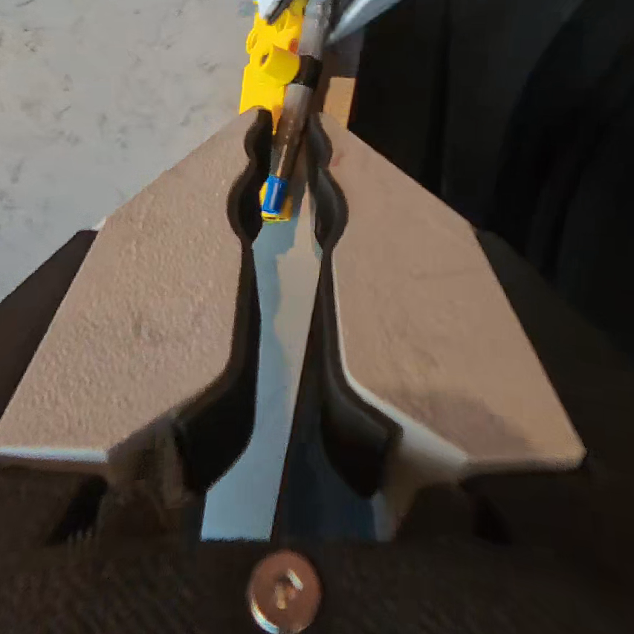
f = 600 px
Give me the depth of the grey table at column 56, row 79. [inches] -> about 6.5 inches
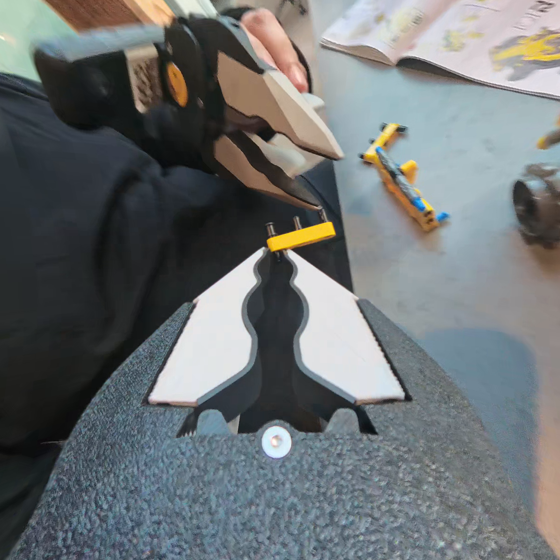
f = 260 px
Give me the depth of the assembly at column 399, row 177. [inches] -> about 6.9 inches
